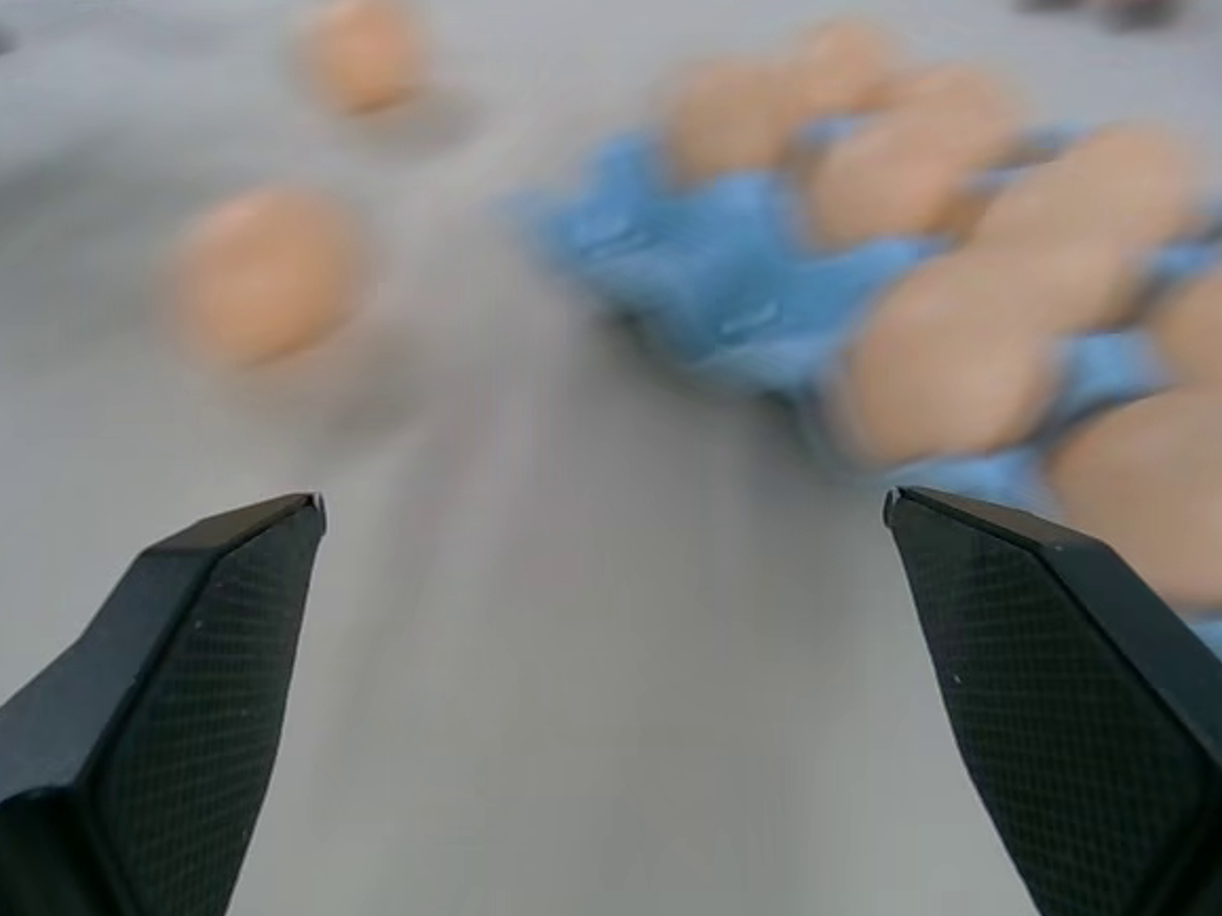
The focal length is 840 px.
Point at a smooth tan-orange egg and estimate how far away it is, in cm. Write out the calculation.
Location: (366, 39)
Endpoints: (306, 61), (425, 44)
Apparent size = sqrt((425 - 306)**2 + (61 - 44)**2) = 120 px
Actual size ~ 4.5 cm
Distance from the camera = focal length * actual size / apparent size = 840 * 4.5 / 120 = 31.5 cm
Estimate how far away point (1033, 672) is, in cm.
7.3
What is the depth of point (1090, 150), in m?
0.219
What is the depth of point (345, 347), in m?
0.231
